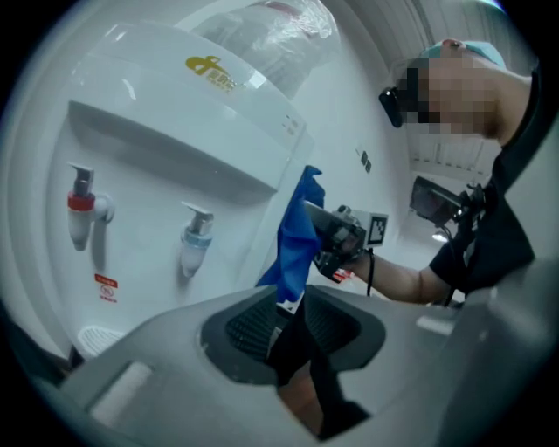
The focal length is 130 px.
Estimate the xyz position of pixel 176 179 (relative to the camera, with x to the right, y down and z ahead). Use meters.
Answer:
(-0.111, -0.045, 0.111)

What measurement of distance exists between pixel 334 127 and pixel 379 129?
749 mm

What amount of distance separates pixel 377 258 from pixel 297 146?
26.0 centimetres

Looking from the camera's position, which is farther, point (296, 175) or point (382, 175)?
point (382, 175)

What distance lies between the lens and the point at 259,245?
6.42 inches

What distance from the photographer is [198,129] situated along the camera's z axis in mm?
85

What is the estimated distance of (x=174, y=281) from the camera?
13.4 centimetres

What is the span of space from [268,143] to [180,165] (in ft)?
0.306

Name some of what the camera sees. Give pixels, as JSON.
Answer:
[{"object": "cloth", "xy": [297, 235]}]

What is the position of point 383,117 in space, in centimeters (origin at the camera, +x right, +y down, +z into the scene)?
(96.1, -102.4, 89.4)

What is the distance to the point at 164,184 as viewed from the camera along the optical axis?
0.106m

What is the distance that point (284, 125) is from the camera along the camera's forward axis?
127 mm

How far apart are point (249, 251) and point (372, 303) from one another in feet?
0.448

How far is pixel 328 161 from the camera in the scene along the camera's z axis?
2.098ft

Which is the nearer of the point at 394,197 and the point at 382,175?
the point at 382,175

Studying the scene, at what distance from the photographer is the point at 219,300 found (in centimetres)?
7.6

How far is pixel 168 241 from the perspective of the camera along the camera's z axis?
0.122 m

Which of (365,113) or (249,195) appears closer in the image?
(249,195)
